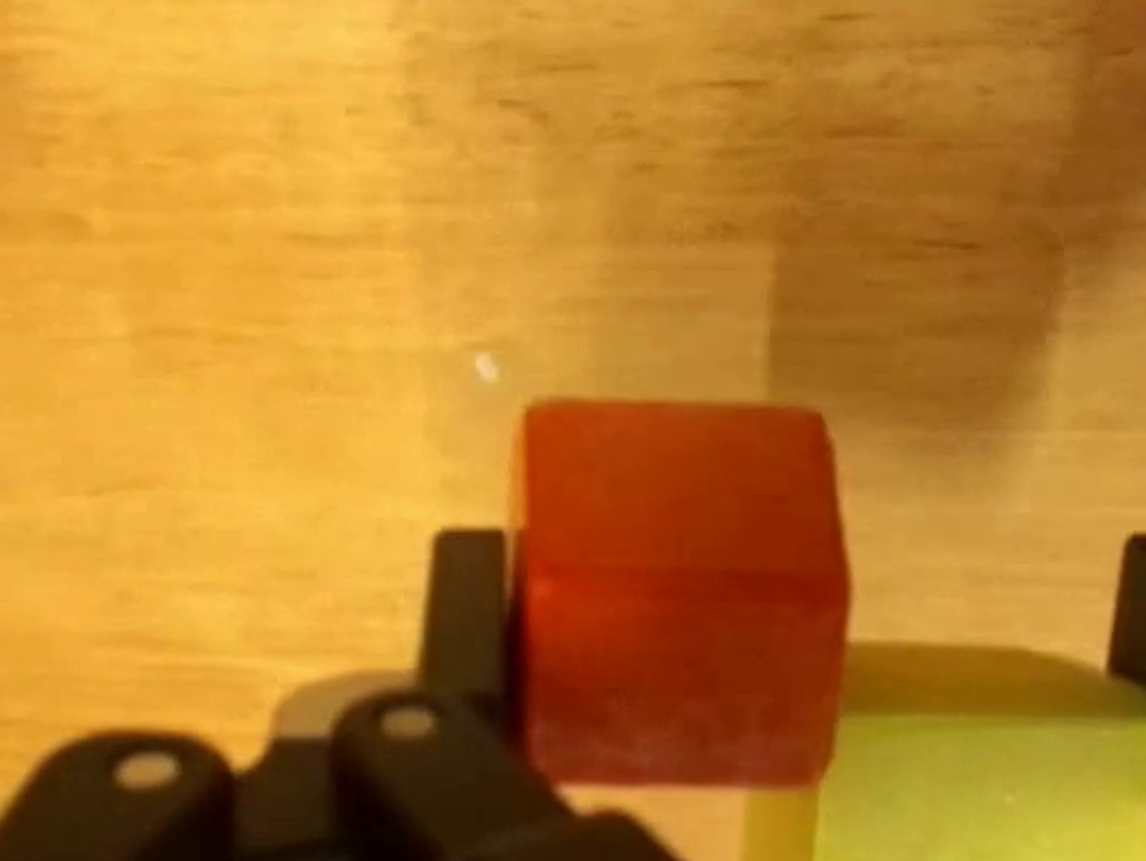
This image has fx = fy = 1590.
the red block @ (684, 578) width estimate	30 mm
direct distance the yellow block @ (963, 849)–the red block @ (684, 578)	42 mm
depth of the yellow block @ (963, 849)	157 mm
